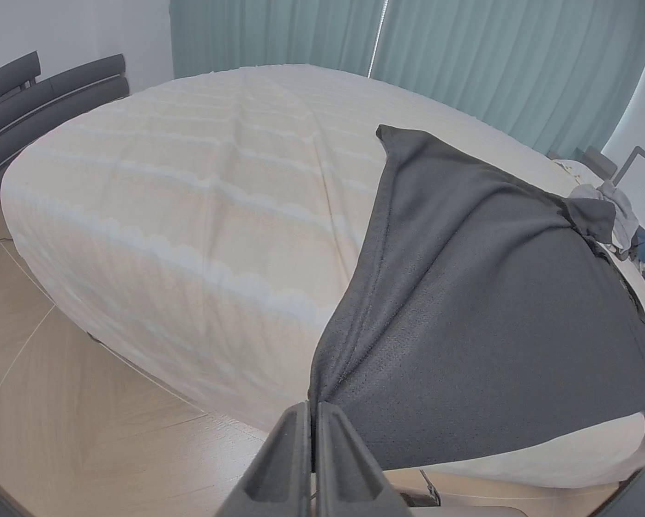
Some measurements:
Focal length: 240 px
Distance to the point at column 231, row 159 exceeds distance to the point at column 313, row 328 by how much? Tell me briefly.
Roughly 9.3cm farther from the camera.
Along the viewing direction, how far away is the point at column 380, row 250? Tell me briefly.
Approximately 16.7cm.
Is the point at column 187, row 187 out past 43cm from the camera? Reply YES or NO.
NO.
The point at column 163, row 406 is how far from the camera? Answer in a sentence.
It's roughly 37.3cm from the lens.
Would you say the point at column 125, row 461 or the point at column 403, row 374 is farther from the camera? Answer in a sentence.
That's the point at column 125, row 461.
dist the point at column 380, row 250 to the point at column 163, row 406? Tell me briefly.
About 51.9cm.
